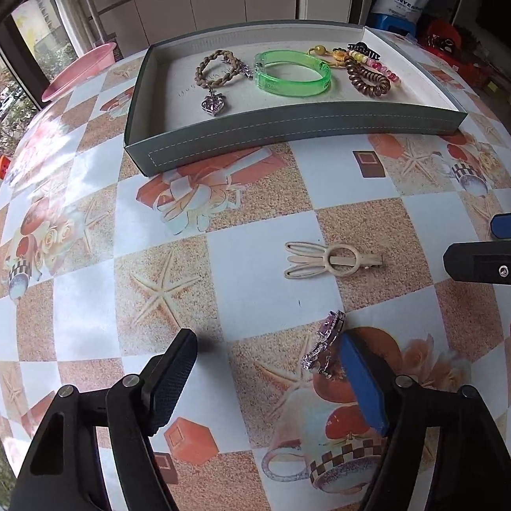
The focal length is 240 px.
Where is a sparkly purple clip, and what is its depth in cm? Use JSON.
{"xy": [324, 342], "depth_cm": 11.8}
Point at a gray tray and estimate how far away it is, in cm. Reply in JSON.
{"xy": [284, 126], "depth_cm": 13.9}
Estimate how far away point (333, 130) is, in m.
0.15
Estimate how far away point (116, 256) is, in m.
0.14
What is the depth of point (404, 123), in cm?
14.8
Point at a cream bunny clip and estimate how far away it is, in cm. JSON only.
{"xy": [333, 260], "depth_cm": 13.0}
